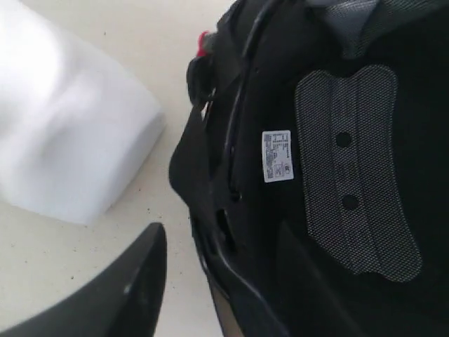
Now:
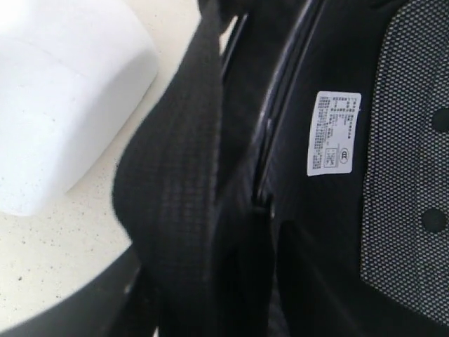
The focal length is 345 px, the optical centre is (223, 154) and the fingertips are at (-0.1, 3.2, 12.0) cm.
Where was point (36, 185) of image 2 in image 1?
[95, 202]
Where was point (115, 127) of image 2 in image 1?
[139, 164]
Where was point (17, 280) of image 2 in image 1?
[70, 279]
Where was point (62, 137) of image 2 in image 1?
[113, 169]
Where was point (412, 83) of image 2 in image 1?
[318, 120]
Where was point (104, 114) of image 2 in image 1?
[136, 154]
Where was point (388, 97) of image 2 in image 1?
[306, 130]
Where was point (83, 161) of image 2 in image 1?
[120, 187]
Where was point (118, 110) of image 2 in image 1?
[143, 151]
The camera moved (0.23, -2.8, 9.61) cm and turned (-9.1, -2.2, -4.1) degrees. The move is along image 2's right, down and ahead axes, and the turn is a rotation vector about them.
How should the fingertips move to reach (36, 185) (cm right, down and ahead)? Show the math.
Same point in image 1: (95, 202)
Lens distortion: small
Without the rotation = (95, 202) rotated by (9.1, 2.2, 4.1) degrees = (110, 138)
Disparity in x = 110 - 36 = 74 px
Pixels from centre = 110 - 223 = -113 px
Depth = (focal length * move right - pixels from centre * move ahead) / disparity = (345 * 0.23 - (-113) * 9.61) / 74 = (79.35 - (-1085.93)) / 74 = 1165.28 / 74 = 15.7 cm
Right of the camera = (x - centre x) * depth / focal length = (36 - 223) * 15.7 / 345 = -8.5 cm
Down from the camera = (y - centre y) * depth / focal length = (185 - 154) * 15.7 / 345 = 1.4 cm
From the fingertips = (right, down, depth) - fingertips = (-8.5, 1.4, 15.7) - (-0.1, 3.2, 12.0) = (-8.4, -1.8, 3.7) cm
Between the fingers? no
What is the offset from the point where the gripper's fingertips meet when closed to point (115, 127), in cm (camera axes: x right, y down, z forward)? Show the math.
Same point in image 1: (139, 164)
Lens distortion: small
Without the rotation = (139, 164) rotated by (9.1, 2.2, 4.1) degrees = (154, 104)
Disparity in x = 154 - 115 = 39 px
Pixels from centre = 154 - 223 = -69 px
Depth = (focal length * move right - pixels from centre * move ahead) / disparity = (345 * 0.23 - (-69) * 9.61) / 39 = (79.35 - (-663.09)) / 39 = 742.44 / 39 = 19.0 cm
Right of the camera = (x - centre x) * depth / focal length = (115 - 223) * 19.0 / 345 = -5.9 cm
Down from the camera = (y - centre y) * depth / focal length = (127 - 154) * 19.0 / 345 = -1.5 cm
From the fingertips = (right, down, depth) - fingertips = (-5.9, -1.5, 19.0) - (-0.1, 3.2, 12.0) = (-5.8, -4.7, 7.0) cm
Between the fingers? no
